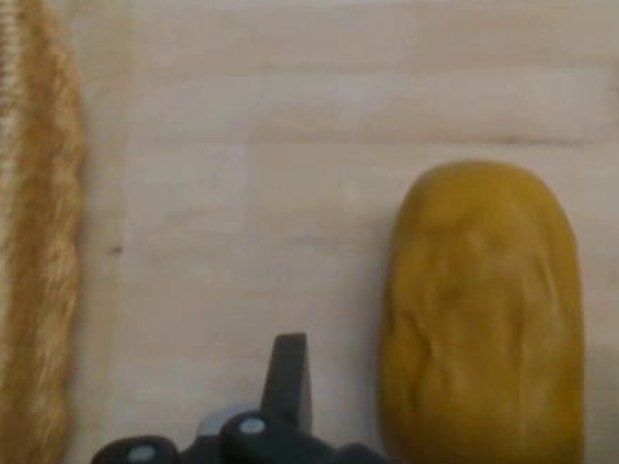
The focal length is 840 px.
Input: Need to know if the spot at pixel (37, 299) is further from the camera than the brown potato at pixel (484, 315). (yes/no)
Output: yes
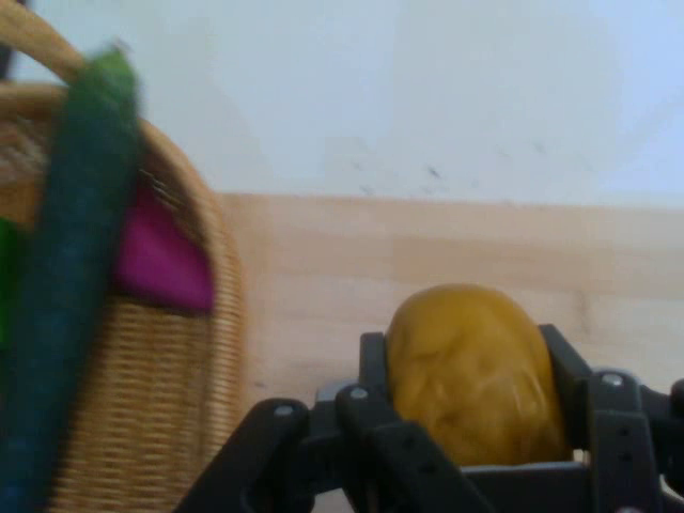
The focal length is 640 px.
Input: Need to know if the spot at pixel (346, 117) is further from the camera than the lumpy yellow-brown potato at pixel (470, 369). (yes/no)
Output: yes
